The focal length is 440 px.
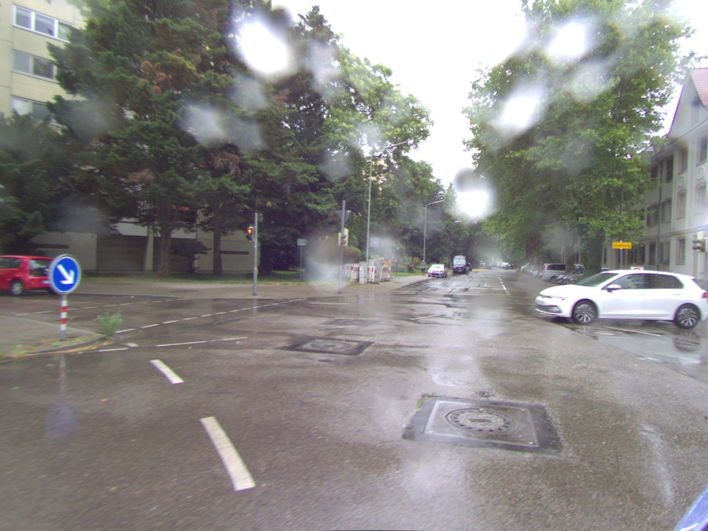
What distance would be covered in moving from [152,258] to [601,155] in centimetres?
3322

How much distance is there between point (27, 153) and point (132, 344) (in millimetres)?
22738

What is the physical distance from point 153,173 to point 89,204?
17.6 feet

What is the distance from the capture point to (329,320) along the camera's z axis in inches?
436

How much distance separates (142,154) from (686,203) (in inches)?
1304

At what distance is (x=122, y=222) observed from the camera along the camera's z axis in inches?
1306

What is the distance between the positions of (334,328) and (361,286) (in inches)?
611

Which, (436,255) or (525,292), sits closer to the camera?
(525,292)

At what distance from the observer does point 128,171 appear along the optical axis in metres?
23.5

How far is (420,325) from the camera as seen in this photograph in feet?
33.2

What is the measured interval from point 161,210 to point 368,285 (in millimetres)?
12992

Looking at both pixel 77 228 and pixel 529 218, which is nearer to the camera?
pixel 77 228

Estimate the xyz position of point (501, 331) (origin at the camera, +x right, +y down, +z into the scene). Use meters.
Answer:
(3.19, 1.38, 9.36)

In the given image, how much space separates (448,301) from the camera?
18011 mm

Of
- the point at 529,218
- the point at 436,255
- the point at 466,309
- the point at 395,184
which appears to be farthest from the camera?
the point at 436,255

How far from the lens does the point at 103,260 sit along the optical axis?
33866 mm

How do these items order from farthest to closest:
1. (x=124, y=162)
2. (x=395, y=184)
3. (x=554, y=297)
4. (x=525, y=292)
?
(x=395, y=184) → (x=525, y=292) → (x=124, y=162) → (x=554, y=297)

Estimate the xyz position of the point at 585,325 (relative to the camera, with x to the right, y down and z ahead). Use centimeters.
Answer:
(578, 145, 1069)

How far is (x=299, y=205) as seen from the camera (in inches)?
1061

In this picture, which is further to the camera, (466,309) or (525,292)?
(525,292)

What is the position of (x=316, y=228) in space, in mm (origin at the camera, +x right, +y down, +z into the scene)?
(-2176, -2110, 25964)

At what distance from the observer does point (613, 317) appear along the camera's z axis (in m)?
11.1

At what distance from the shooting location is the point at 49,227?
24442mm
